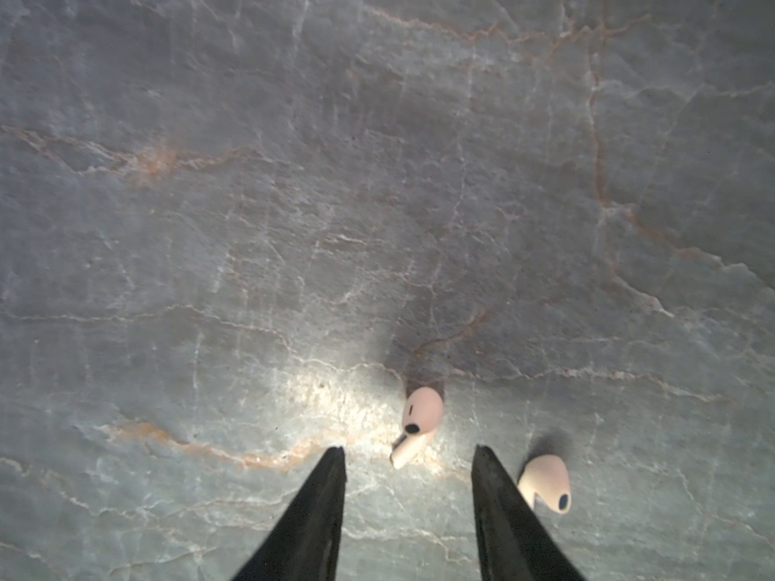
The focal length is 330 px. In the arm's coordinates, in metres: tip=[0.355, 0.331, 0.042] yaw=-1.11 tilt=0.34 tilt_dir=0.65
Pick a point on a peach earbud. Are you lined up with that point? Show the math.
Peach earbud: pixel (423, 412)
Spot straight below the gripper: (410, 428)
Error right in the image: about 0.005 m
Error up in the image: about 0.005 m
Image right, in the arm's axes = (cos(yaw), sin(yaw)) = (cos(-1.11), sin(-1.11)) = (0.445, -0.896)
Image up, in the arm's axes = (-sin(yaw), cos(yaw)) = (0.896, 0.445)
Move = error right * image right + error up * image up = 0.005 * (0.445, -0.896) + 0.005 * (0.896, 0.445) = (0.007, -0.002) m
Goal = tip + move = (0.355, 0.331) + (0.007, -0.002) = (0.362, 0.329) m
Distance to move = sqrt(0.007^2 + (-0.002)^2) = 0.007 m
Lined up (within 0.02 m)? 0.007 < 0.02, so yes
